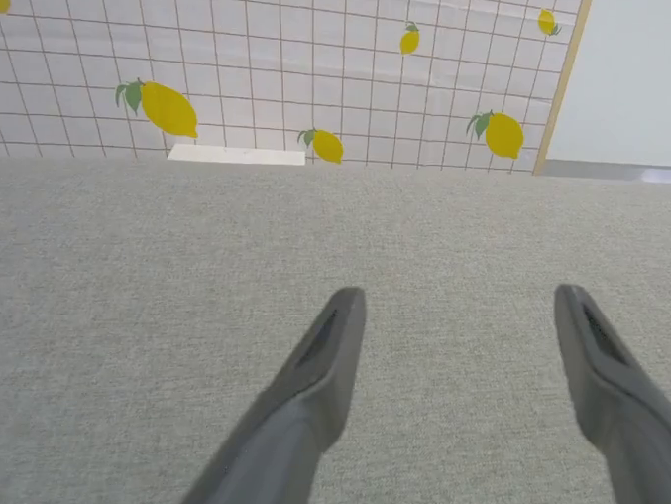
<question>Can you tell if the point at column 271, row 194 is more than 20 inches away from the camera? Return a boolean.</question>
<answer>False</answer>
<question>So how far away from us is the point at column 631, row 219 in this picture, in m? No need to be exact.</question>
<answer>0.35 meters.</answer>
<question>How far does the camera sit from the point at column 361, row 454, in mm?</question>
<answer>191 millimeters.</answer>
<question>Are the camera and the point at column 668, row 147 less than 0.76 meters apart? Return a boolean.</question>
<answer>False</answer>
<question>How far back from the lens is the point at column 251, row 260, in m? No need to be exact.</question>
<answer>0.29 meters.</answer>
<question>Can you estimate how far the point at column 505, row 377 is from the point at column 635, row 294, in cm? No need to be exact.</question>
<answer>12 centimeters.</answer>
